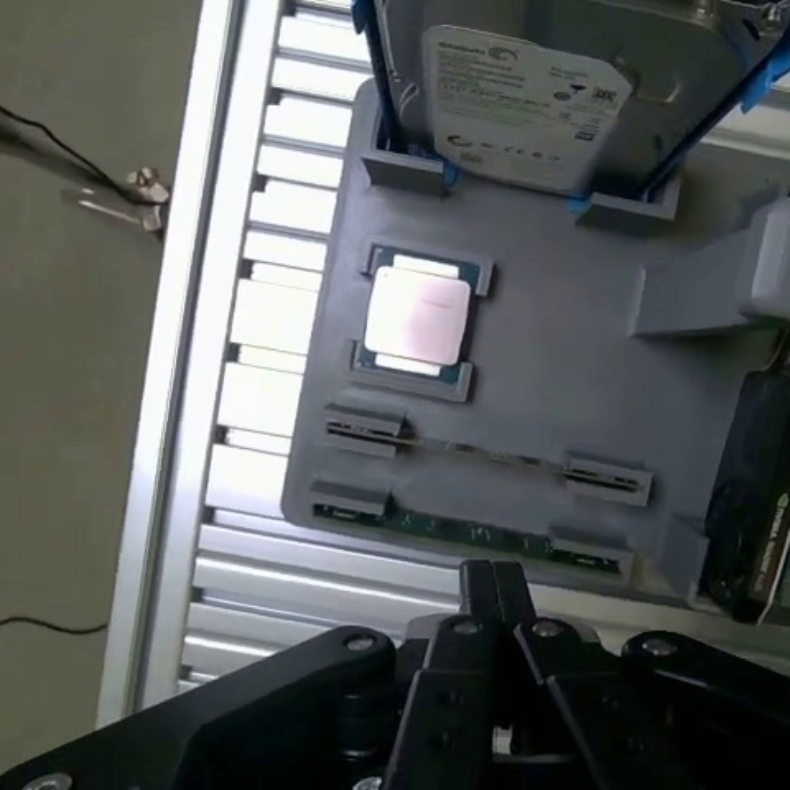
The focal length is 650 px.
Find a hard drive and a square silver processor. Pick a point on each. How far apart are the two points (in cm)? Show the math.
Hard drive: at (562, 97), depth ≈ 19.6 cm
Square silver processor: at (418, 308), depth ≈ 28.2 cm
Offset in the image plane ≈ 7.0 cm
Depth offset = 28.2 - 19.6 = 8.6 cm
Total distance = √(offset in the image plane² + depth offset²) = √(7.0² + 8.6²) = 11.1 cm
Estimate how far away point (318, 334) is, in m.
0.299
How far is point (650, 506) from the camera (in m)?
0.301
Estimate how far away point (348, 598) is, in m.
0.315
